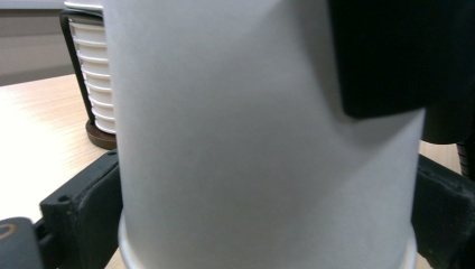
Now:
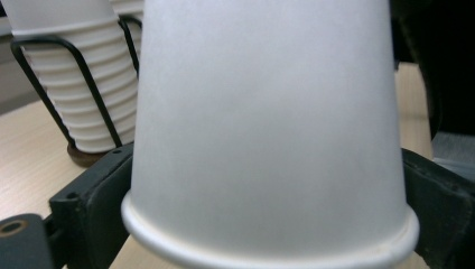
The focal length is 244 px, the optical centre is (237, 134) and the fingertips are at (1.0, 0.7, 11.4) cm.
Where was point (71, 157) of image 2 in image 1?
[87, 133]
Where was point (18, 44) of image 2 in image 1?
[66, 14]
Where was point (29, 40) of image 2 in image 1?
[78, 12]
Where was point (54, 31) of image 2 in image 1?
[99, 8]
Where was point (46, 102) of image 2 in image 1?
[78, 75]
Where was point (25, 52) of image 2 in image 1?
[71, 22]
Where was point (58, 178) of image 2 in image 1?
[71, 151]
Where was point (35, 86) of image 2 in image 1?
[72, 57]
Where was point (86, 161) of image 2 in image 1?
[101, 140]
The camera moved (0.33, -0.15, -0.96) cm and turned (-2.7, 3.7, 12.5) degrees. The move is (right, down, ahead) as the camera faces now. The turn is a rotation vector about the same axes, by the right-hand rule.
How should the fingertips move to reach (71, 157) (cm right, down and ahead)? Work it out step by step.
In image 1: (87, 133)
Lens distortion: small
With the camera's turn undone = (87, 133) rotated by (2.7, -3.7, -12.5) degrees = (67, 157)
Parallax in x = 67 − 71 = -4 px, too small to triangulate
Depth ≈ 26.1 cm
Right of the camera ≈ -18.0 cm
Down from the camera ≈ 2.5 cm
From the fingertips = (right, down, depth) − fingertips = (-18.0, 2.5, 26.1) − (1.0, 0.7, 11.4) = (-19.0, 1.8, 14.7) cm
If I closed now, would that point be between the fingertips? no
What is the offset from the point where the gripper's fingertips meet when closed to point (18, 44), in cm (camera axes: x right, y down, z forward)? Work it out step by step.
In image 1: (66, 14)
Lens distortion: small
With the camera's turn undone = (66, 14) rotated by (2.7, -3.7, -12.5) degrees = (12, 38)
Parallax in x = 12 − 18 = -6 px, too small to triangulate
Depth ≈ 20.2 cm
Right of the camera ≈ -18.3 cm
Down from the camera ≈ -7.6 cm
From the fingertips = (right, down, depth) − fingertips = (-18.3, -7.6, 20.2) − (1.0, 0.7, 11.4) = (-19.3, -8.3, 8.8) cm
If I closed now, would that point be between the fingertips? no
